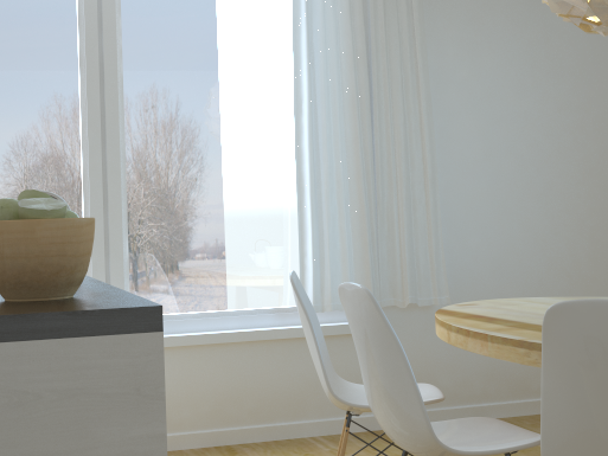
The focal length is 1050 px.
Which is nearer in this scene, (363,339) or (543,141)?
(363,339)

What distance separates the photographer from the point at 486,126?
5578mm

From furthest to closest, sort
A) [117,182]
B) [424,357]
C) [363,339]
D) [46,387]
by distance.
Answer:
[424,357], [117,182], [363,339], [46,387]

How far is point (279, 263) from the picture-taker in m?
5.33

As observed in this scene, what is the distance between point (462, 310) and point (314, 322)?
20.9 inches

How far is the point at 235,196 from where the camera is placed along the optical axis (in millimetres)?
5263

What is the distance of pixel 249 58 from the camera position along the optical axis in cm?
529

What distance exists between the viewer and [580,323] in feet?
6.69

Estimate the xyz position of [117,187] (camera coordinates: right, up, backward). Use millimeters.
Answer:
(-901, 195, -5054)

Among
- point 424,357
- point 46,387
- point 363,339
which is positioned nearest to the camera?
point 46,387

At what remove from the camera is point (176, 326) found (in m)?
5.14

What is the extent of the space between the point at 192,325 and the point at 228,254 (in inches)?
15.5

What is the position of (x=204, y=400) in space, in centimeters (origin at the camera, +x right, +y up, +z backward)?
(-48, -83, -512)

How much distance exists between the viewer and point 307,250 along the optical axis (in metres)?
5.21

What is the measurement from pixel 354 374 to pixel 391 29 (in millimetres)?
1770

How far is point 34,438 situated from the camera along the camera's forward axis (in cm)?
156

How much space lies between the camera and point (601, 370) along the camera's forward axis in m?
2.03

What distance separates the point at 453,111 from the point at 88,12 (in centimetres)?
195

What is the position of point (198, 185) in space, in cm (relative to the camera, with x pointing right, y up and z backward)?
(-53, 21, -521)

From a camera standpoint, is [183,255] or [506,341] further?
[183,255]

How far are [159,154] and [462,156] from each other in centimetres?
160

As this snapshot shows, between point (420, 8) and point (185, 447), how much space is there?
8.18 feet

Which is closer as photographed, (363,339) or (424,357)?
(363,339)
